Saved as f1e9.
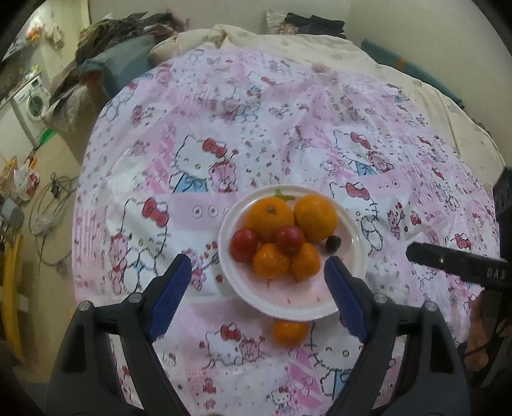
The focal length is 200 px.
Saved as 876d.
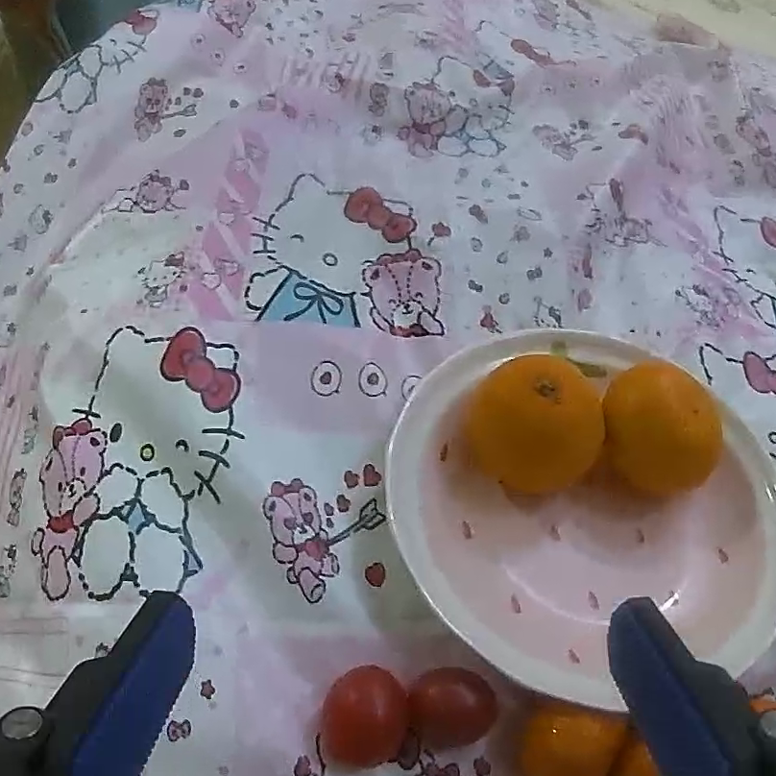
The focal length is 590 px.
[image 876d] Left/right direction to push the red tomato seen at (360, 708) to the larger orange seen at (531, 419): right.
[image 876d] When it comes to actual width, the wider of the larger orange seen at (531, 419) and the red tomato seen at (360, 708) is the larger orange.
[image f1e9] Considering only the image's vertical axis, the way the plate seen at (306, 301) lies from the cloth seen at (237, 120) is down.
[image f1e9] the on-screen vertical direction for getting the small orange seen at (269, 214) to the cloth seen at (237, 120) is up
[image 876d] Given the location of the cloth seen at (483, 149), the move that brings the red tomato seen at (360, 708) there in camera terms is 7.7cm right, 31.2cm up and 21.2cm forward.
